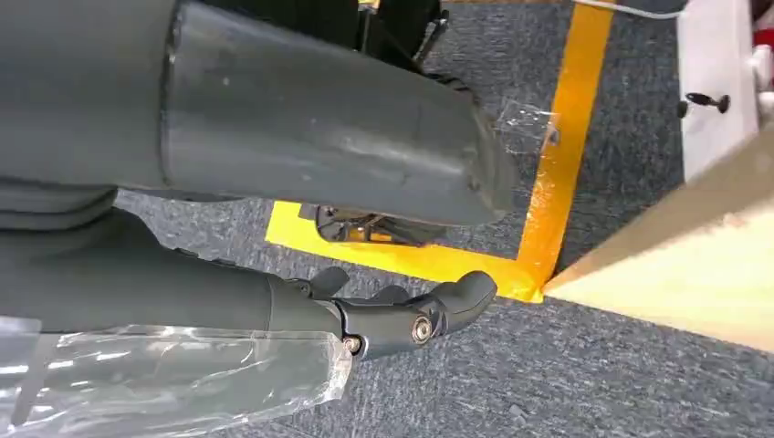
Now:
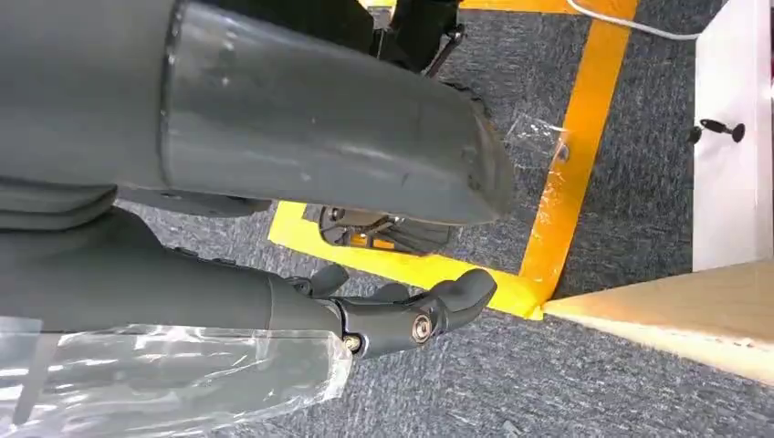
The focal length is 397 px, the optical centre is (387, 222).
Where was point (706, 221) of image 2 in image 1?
hidden
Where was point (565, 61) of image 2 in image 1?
[550, 46]
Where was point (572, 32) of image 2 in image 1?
[556, 17]
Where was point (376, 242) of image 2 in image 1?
[373, 235]
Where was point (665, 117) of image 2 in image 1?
[652, 95]
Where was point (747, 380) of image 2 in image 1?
[747, 348]
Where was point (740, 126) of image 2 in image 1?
[725, 97]
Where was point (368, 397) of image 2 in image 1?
[373, 390]
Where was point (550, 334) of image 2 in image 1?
[551, 316]
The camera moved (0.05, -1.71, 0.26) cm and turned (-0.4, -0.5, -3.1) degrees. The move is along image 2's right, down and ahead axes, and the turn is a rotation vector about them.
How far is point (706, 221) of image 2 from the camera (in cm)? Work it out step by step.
Match in image 1: hidden, so can't triangulate
Estimated depth ≈ 50.3 cm
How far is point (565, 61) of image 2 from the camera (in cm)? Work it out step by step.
Match in image 1: (550, 46)
Lens distortion: small
With the camera's turn undone = (550, 46) rotated by (0.4, 0.5, 3.1) degrees = (564, 51)
Shift in y = 51 − 61 = -10 px
Pixels from centre = 51 − 222 = -171 px
Depth = (focal length × move down − pixels from centre × move ahead) ÷ shift = (397 × (-1.71) − (-171) × 0.26) ÷ (-10) = (-678.87 − (-44.46)) ÷ (-10) = -634.41 ÷ (-10) = 63.4 cm
